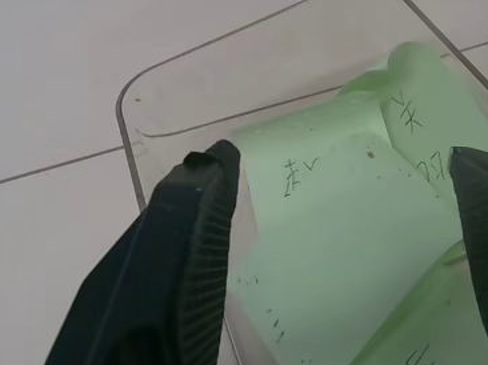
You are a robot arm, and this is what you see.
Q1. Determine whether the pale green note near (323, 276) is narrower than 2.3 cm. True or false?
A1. False

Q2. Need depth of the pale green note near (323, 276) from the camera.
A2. Approximately 16.8 cm

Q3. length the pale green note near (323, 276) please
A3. Approximately 7.5 cm

